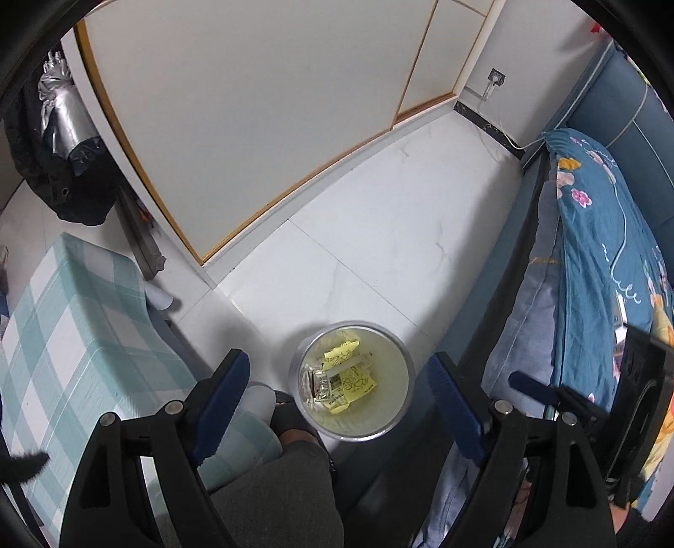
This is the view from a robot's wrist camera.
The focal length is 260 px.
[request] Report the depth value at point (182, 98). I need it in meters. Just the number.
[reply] 0.222
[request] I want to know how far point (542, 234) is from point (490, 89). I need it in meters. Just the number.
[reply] 1.168
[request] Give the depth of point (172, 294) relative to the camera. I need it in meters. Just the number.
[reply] 0.620
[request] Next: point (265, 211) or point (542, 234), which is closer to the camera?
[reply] point (542, 234)
